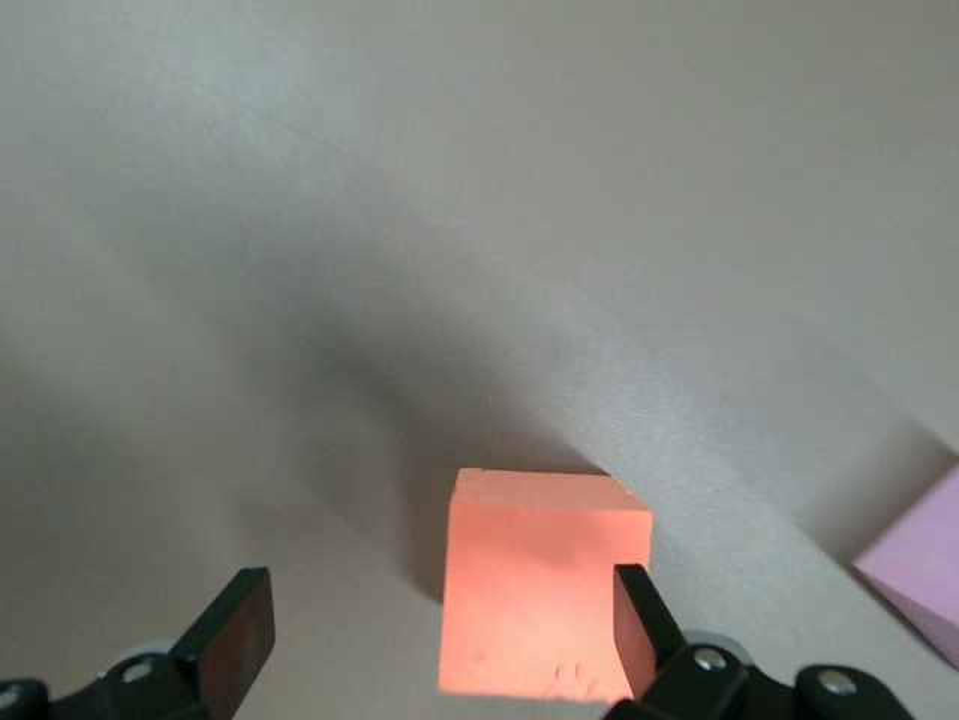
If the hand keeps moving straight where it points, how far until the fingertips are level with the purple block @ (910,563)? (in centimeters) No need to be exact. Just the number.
4
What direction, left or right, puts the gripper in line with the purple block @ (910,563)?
right
